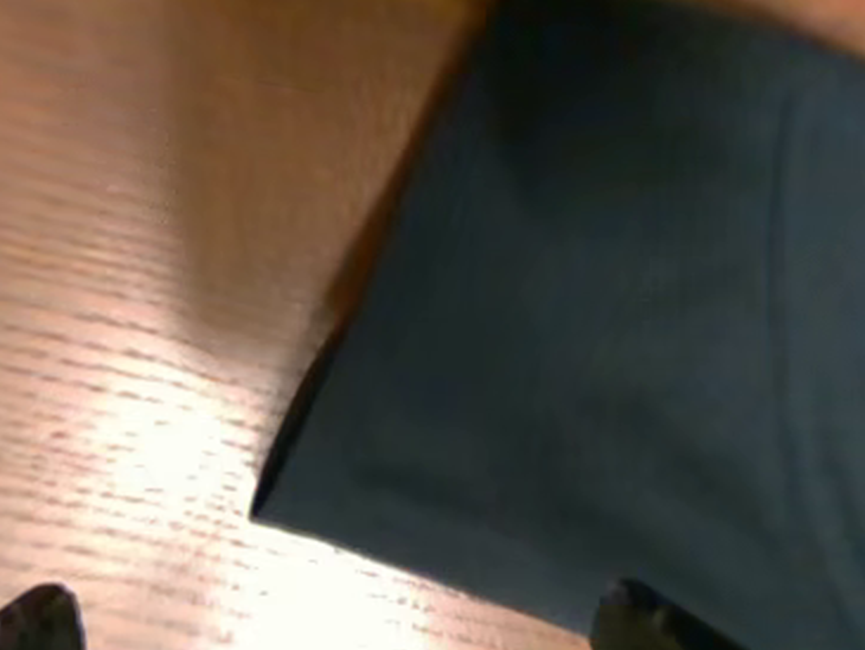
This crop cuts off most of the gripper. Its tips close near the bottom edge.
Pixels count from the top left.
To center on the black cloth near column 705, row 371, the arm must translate right.
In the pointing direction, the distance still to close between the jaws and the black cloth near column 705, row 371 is 7.6 cm.
